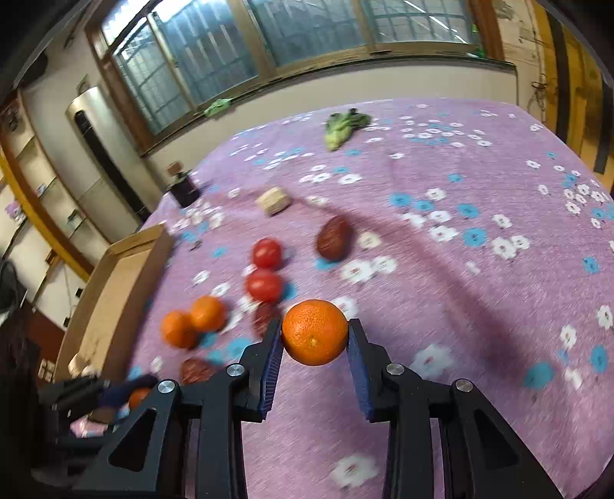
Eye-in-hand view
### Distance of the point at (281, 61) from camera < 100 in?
Yes

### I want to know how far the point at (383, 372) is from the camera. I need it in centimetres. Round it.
8

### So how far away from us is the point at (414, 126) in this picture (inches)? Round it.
14

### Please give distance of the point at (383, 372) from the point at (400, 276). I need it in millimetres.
111

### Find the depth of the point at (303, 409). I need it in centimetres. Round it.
13

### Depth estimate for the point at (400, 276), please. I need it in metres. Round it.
0.18

